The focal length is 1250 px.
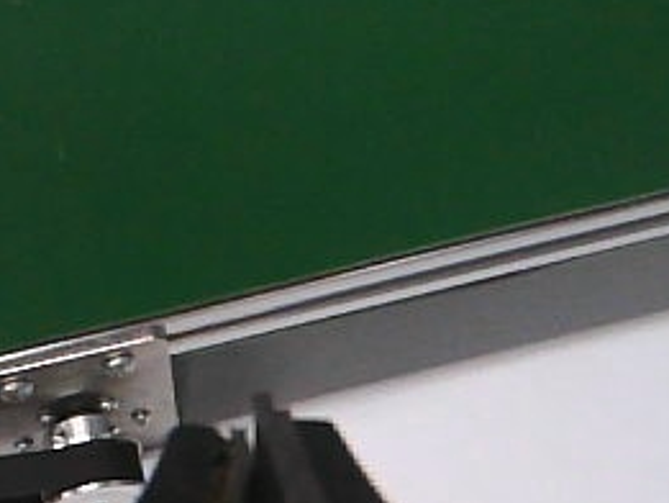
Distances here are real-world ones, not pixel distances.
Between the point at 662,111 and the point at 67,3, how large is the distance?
15.8 cm

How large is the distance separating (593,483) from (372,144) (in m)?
0.113

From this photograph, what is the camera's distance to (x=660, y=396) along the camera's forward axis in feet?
1.191

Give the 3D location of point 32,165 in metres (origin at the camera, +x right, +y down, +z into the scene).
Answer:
(-0.075, -0.021, 0.308)

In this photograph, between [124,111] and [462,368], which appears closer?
[124,111]

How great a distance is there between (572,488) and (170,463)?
26.3cm

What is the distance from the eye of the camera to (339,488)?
0.095 metres

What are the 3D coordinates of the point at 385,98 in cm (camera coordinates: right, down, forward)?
(1.3, -3.9, 32.1)

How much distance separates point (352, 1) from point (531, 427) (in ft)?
0.420

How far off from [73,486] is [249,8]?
133mm

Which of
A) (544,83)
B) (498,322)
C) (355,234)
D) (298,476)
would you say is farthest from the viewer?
(498,322)

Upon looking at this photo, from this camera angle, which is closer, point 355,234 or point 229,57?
point 355,234

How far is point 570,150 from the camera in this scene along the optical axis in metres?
0.316

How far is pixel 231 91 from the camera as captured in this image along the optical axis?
0.321m

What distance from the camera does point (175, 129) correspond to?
315 mm

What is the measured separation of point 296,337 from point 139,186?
57 millimetres

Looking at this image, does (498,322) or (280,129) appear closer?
(280,129)

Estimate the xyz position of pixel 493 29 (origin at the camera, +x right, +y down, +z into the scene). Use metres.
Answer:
(0.042, -0.058, 0.334)

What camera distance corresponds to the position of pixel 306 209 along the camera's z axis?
0.305 metres

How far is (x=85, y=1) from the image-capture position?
13.17 inches

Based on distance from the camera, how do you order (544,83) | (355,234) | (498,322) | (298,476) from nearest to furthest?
1. (298,476)
2. (355,234)
3. (544,83)
4. (498,322)

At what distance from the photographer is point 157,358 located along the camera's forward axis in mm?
297

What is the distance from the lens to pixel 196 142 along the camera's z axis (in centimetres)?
31.3
